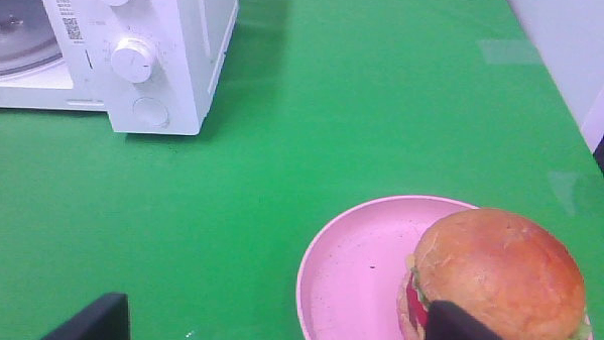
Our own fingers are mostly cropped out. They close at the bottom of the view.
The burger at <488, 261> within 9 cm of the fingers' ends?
no

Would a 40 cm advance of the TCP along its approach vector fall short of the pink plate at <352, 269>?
no

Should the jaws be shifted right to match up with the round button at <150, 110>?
no

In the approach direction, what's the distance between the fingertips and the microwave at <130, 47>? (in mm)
360 mm

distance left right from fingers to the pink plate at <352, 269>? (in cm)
6.4 cm right

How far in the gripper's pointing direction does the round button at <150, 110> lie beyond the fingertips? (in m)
0.403 m

